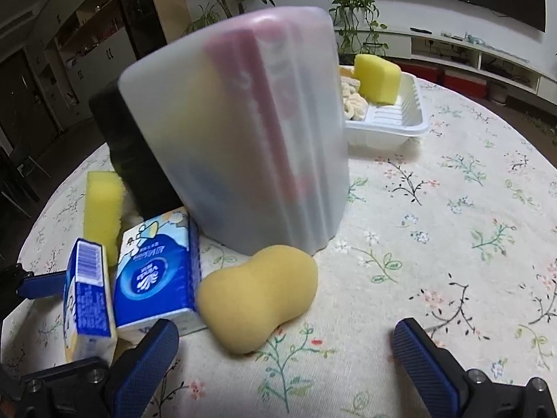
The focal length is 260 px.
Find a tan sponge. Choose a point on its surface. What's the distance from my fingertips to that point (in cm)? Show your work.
Where the fingertips would meet: pixel (287, 318), depth ≈ 12.9 cm
Tan sponge: pixel (259, 296), depth ≈ 10.4 cm
Ahead = object depth − fingertip depth = 10.4 − 12.9 = -2.5 cm
Right of the fingertips ≈ -1.1 cm
Down from the fingertips ≈ -1.6 cm
Total distance = √(ahead² + right² + down²) = √((-2.5)² + (-1.1)² + (-1.6)²) = 3.2 cm
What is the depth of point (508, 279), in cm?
11.5
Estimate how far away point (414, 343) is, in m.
0.087
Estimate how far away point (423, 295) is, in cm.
12.3
